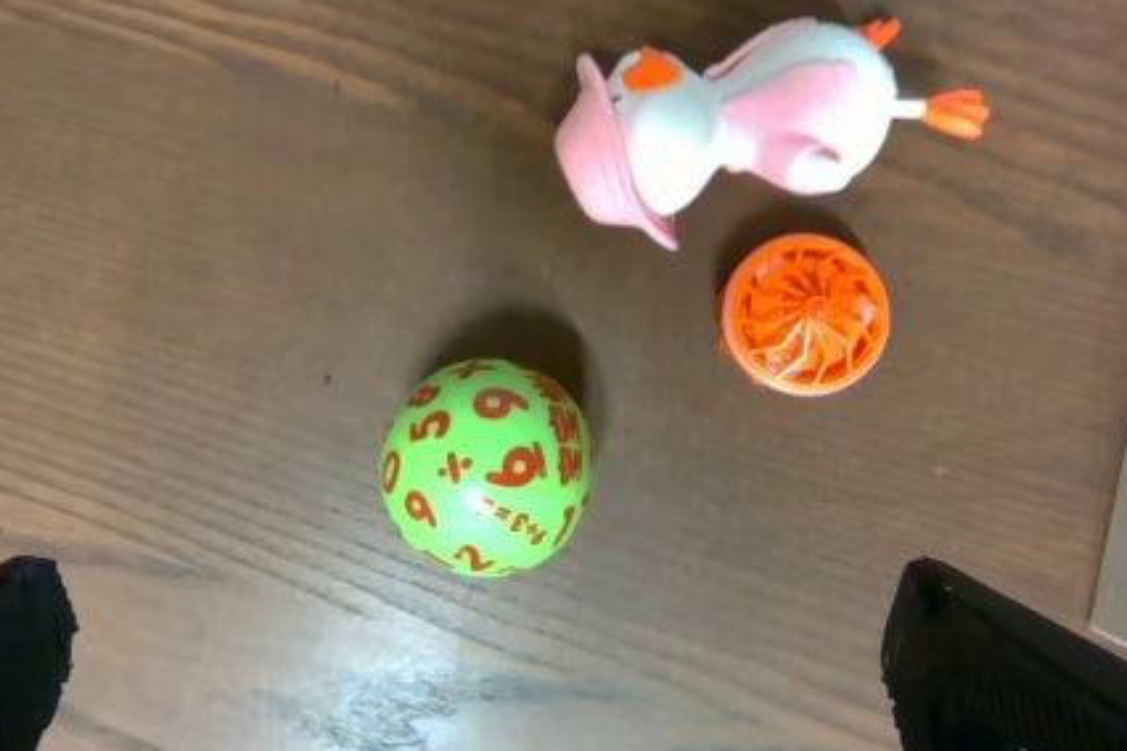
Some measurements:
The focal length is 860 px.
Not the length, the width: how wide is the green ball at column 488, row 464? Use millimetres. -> 62 mm.
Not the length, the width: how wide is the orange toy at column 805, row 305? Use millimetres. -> 52 mm.
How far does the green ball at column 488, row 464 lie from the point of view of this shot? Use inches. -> 9.4 in.
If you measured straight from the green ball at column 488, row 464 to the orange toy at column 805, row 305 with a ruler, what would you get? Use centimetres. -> 11.7 cm.
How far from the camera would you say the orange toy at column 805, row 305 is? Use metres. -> 0.274 m.
